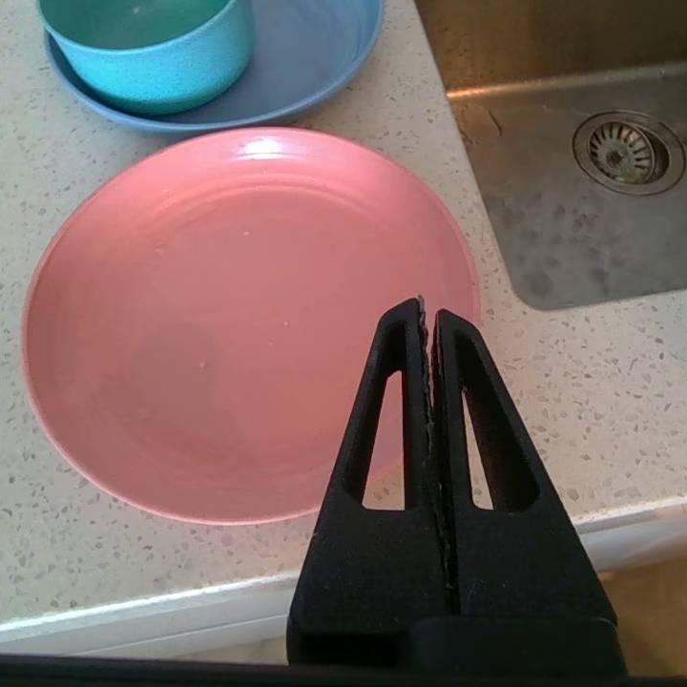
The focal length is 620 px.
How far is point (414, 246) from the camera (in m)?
0.312
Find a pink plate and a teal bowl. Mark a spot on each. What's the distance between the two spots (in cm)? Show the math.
Pink plate: at (226, 268), depth ~ 31.5 cm
Teal bowl: at (157, 53), depth ~ 31.6 cm
Difference across the image ~ 11.6 cm
Depth difference = 31.6 - 31.5 = 0.1 cm
Total distance = sqrt(difference across the image**2 + depth difference**2) = sqrt(11.6**2 + 0.1**2) = 11.6 cm
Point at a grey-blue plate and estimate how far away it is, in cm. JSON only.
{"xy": [315, 34], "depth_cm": 39.8}
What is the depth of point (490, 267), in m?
0.324
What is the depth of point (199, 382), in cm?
28.9
